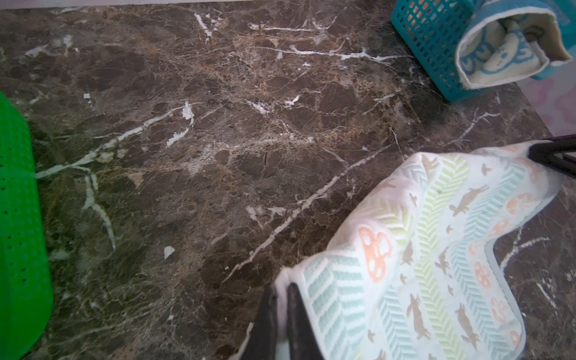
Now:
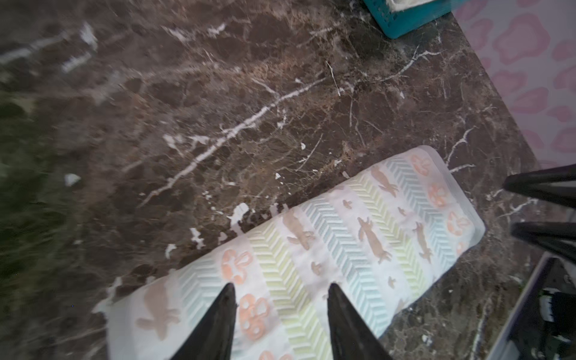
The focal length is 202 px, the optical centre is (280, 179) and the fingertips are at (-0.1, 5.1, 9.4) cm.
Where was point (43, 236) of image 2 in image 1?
[142, 310]
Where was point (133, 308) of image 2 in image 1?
out of view
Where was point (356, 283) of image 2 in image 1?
out of view
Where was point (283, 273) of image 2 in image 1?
out of view
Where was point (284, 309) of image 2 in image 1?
out of view
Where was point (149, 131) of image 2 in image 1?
[234, 203]
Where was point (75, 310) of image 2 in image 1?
out of view
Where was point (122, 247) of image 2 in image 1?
[208, 325]
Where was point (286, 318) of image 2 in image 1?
out of view
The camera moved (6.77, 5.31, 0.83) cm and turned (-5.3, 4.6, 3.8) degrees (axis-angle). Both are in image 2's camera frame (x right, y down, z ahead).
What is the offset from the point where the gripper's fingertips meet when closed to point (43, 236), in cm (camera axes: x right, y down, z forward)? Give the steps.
In image 1: (142, 310)
Lens distortion: small
Corrected for the turn = (142, 310) rotated by (5.3, -4.6, -3.8) degrees = (134, 301)
Parallax in x = 134 - 43 = 91 px
Pixels from centre = 134 - 280 = -146 px
Depth = (focal length * move right - pixels from centre * move ahead) / parallax = (202 * 6.77 - (-146) * 0.83) / 91 = (1367.54 - (-121.18)) / 91 = 1488.72 / 91 = 16.4 cm
Right of the camera: about -19.3 cm
Down from the camera: about 4.3 cm
Offset = (right, down, depth) - fingertips = (-19.3, 4.3, 16.4) - (-0.1, 5.1, 9.4) = (-19.2, -0.8, 7.0) cm
Would closing now pinch that exact spot? no
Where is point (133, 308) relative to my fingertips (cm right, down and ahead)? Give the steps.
In image 1: out of view, so can't triangulate
Depth by eye: about 14.7 cm
Right of the camera: about -10.6 cm
Down from the camera: about 8.8 cm
Offset = (right, down, depth) - fingertips = (-10.6, 8.8, 14.7) - (-0.1, 5.1, 9.4) = (-10.5, 3.7, 5.3) cm
Would closing now pinch that exact spot? no
